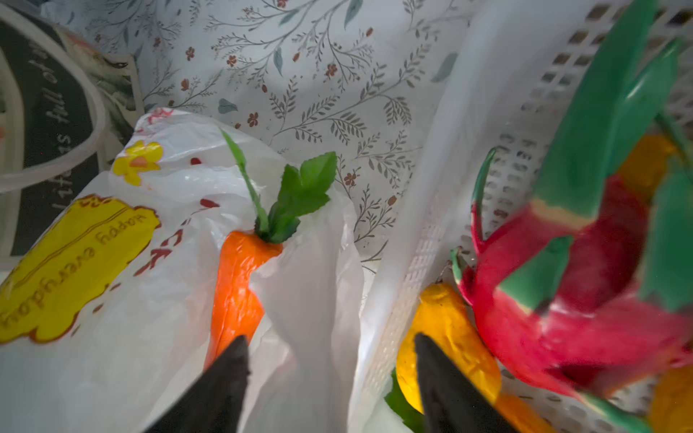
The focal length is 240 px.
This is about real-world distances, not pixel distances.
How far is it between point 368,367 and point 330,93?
0.784ft

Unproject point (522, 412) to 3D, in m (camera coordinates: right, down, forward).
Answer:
(0.135, 0.136, 0.174)

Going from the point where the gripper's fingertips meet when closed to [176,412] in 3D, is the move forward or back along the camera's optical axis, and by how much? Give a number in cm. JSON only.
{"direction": "back", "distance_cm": 3.9}

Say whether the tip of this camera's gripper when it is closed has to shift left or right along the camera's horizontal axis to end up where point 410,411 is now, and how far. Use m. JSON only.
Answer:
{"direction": "right", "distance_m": 0.021}

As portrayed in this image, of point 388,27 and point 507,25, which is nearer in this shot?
point 507,25

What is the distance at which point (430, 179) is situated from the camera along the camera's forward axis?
13.4 cm

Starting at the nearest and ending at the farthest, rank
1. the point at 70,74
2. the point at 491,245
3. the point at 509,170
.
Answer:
the point at 491,245, the point at 509,170, the point at 70,74

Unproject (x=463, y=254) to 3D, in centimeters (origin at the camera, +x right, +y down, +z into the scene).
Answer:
(11.7, 3.7, 21.8)

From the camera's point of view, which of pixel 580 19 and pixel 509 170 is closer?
pixel 580 19

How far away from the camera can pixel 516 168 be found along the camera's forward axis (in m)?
0.205

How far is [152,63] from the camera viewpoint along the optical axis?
35.5 centimetres

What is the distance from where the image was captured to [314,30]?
0.888 ft

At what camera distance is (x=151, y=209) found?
182 millimetres

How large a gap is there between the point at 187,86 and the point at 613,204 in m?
0.425

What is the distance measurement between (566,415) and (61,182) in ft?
1.568

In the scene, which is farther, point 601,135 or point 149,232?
point 149,232

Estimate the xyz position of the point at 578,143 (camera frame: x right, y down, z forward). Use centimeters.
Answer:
(11.9, -3.1, 11.8)

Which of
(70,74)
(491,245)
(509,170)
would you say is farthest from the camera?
(70,74)

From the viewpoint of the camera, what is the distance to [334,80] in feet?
0.860

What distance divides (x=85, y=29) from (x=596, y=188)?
68.1cm

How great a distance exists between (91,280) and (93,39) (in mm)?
472

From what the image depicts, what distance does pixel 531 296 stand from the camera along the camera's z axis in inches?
4.81

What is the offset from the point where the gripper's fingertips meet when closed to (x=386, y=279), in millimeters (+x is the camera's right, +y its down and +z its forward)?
(31, -14, 43)

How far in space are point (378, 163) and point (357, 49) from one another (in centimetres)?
11.6

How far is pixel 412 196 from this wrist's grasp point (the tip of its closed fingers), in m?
0.084

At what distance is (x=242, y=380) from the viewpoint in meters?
0.081

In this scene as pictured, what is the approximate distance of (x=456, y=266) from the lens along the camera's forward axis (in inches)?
7.15
